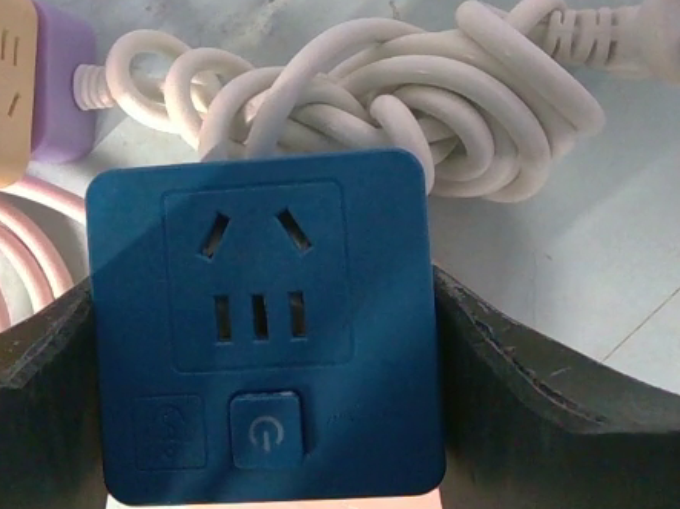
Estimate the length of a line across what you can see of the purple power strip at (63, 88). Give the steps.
Real size ~ 4.5 cm
Endpoints: (62, 162), (65, 13)
Size in pixels = sqrt((65 - 62)**2 + (162 - 13)**2) = 149 px
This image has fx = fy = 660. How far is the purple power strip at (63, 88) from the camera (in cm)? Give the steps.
Depth = focal length * real size / size in pixels = 660 * 4.5 / 149 = 19.9 cm
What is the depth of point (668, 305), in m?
0.196
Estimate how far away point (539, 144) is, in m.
0.168
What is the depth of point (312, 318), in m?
0.109
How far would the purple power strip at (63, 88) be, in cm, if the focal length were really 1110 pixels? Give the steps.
Depth = focal length * real size / size in pixels = 1110 * 4.5 / 149 = 33.5 cm
